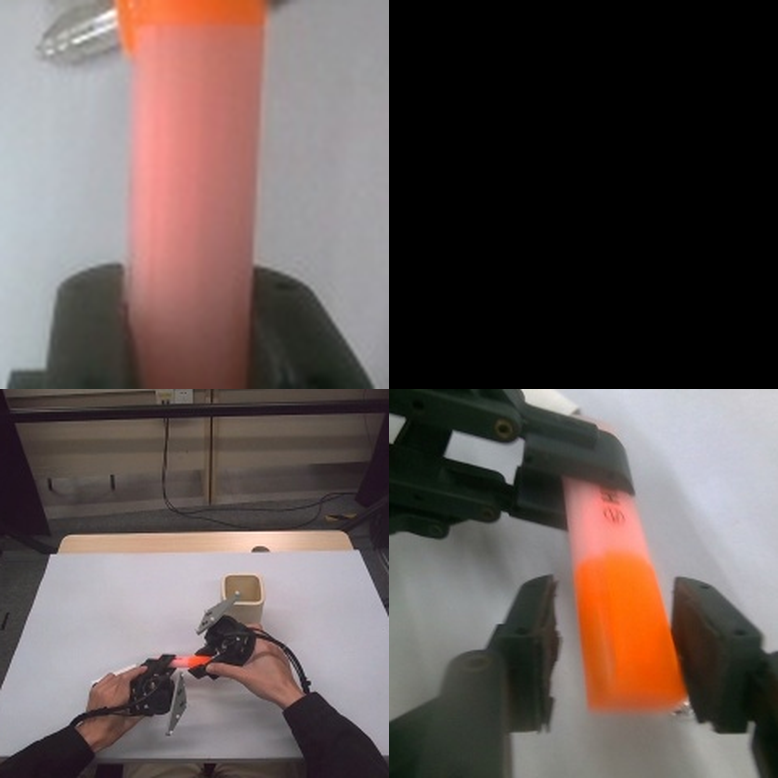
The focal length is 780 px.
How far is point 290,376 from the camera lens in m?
0.078

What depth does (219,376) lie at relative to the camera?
0.086 m

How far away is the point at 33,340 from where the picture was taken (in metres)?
0.235

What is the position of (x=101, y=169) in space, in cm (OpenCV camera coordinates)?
(-2.7, -0.7, 22.2)

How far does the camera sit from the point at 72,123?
24.0cm

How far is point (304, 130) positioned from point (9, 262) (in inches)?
5.20

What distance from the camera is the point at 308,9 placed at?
6.64 inches

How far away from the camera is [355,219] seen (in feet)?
0.486

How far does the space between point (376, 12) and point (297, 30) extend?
0.78 inches

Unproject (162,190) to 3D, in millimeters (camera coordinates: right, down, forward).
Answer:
(-4, 0, 84)

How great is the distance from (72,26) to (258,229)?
0.101 m

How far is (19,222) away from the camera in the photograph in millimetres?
257

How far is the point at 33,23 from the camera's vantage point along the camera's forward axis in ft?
0.906

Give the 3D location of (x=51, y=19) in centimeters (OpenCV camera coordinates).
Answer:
(-4.9, -5.8, 26.5)

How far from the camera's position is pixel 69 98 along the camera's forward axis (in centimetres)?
24.4
